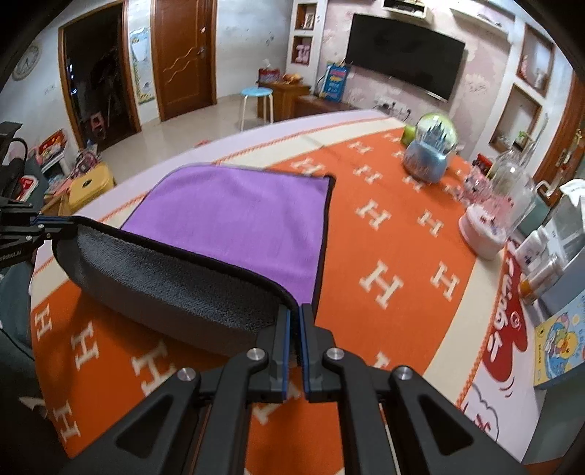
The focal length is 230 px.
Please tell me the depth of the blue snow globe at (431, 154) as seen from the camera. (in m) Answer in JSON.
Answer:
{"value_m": 0.36}
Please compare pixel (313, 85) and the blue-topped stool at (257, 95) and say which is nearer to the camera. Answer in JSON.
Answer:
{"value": "blue-topped stool at (257, 95)"}
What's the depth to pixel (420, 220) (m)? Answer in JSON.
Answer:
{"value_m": 0.33}
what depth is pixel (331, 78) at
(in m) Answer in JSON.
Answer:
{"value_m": 1.80}
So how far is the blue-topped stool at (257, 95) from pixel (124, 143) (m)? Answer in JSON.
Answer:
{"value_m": 1.83}
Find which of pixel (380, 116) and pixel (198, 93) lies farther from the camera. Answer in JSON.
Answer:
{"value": "pixel (198, 93)"}
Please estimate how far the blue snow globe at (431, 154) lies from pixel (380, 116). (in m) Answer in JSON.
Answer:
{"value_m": 0.44}
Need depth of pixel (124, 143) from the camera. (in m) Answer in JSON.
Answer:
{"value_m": 1.97}
